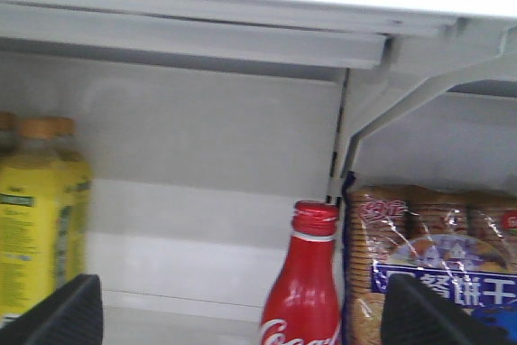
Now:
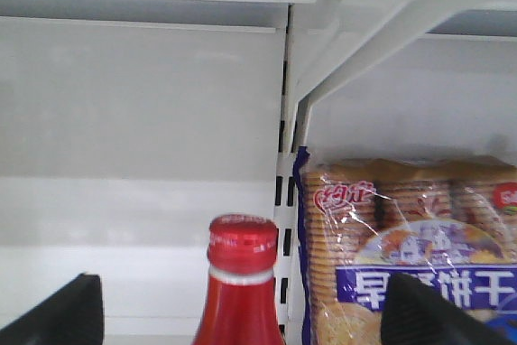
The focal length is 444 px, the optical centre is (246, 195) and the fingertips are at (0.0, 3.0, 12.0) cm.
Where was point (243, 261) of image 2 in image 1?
[315, 226]
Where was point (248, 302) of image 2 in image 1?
[315, 252]
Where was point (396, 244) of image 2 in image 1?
[421, 250]
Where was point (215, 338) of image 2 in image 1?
[292, 275]
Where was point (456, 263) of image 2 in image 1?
[469, 270]
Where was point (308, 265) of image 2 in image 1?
[348, 264]
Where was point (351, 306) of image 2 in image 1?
[381, 296]
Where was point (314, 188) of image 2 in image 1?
[357, 203]
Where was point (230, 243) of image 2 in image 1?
[308, 214]
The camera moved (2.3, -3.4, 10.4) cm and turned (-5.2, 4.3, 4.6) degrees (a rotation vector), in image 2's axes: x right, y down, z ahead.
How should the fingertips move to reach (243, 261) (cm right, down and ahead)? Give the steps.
In image 1: (315, 226)
Lens distortion: small
With the camera's turn undone = (315, 226) rotated by (5.2, -4.3, -4.6) degrees = (282, 181)
Disparity in y = 181 − 261 = -80 px
Pixels from centre = 181 − 195 = -14 px
Depth = (focal length × move down − pixels from centre × move ahead) ÷ disparity = (444 × (-3.4) − (-14) × 10.4) ÷ (-80) = (-1509.6 − (-145.6)) ÷ (-80) = -1364 ÷ (-80) = 17.1 cm
Right of the camera = (x − centre x) × depth ÷ focal length = (243 − 246) × 17.1 ÷ 444 = -0.1 cm
Down from the camera = (y − centre y) × depth ÷ focal length = (261 − 195) × 17.1 ÷ 444 = 2.5 cm
From the fingertips = (right, down, depth) − fingertips = (-0.1, 2.5, 17.1) − (0.0, 3.0, 12.0) = (-0.1, -0.5, 5.1) cm
Between the fingers? no
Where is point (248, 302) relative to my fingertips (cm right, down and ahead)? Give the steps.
In image 1: (315, 252)
Lens distortion: small
With the camera's turn undone = (315, 252) rotated by (5.2, -4.3, -4.6) degrees = (284, 207)
Disparity in y = 207 − 302 = -95 px
Pixels from centre = 207 − 195 = 12 px
Depth = (focal length × move down − pixels from centre × move ahead) ÷ disparity = (444 × (-3.4) − 12 × 10.4) ÷ (-95) = (-1509.6 − 124.8) ÷ (-95) = -1634.4 ÷ (-95) = 17.2 cm
Right of the camera = (x − centre x) × depth ÷ focal length = (248 − 246) × 17.2 ÷ 444 = 0.1 cm
Down from the camera = (y − centre y) × depth ÷ focal length = (302 − 195) × 17.2 ÷ 444 = 4.1 cm
From the fingertips = (right, down, depth) − fingertips = (0.1, 4.1, 17.2) − (0.0, 3.0, 12.0) = (0.1, 1.1, 5.2) cm
Between the fingers? no
